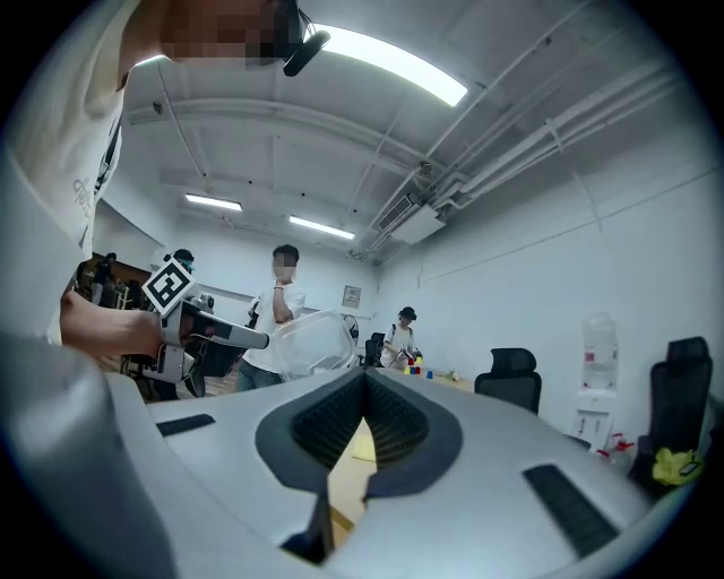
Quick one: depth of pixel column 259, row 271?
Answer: Approximately 12.1 ft.
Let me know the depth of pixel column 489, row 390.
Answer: Approximately 2.4 ft.
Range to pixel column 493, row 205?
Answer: Approximately 5.7 ft.
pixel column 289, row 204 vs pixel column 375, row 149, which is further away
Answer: Pixel column 289, row 204.
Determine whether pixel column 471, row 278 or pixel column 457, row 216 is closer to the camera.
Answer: Pixel column 471, row 278.
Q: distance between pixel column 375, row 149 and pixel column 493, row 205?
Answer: Approximately 5.6 ft.
